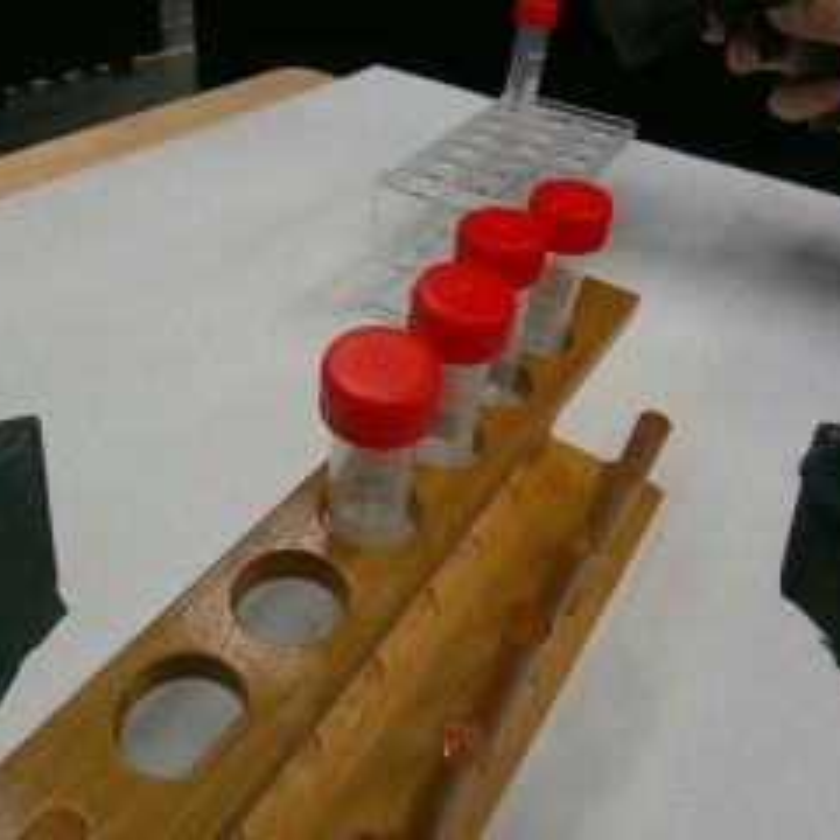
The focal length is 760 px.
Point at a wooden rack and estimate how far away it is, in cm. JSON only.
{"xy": [376, 743], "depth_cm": 19.8}
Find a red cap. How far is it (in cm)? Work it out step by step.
Pixel: (379, 362)
Edge pixels: (374, 446), (386, 327)
Span in the image = √((386 − 374)² + (446 − 327)²) = 120 px
True span ≈ 2.2 cm
Depth = focal length × true span ÷ span in the image = 760 × 2.2 ÷ 120 = 13.9 cm
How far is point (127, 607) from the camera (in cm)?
24.3
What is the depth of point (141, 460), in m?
0.294
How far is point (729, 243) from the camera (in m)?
0.477
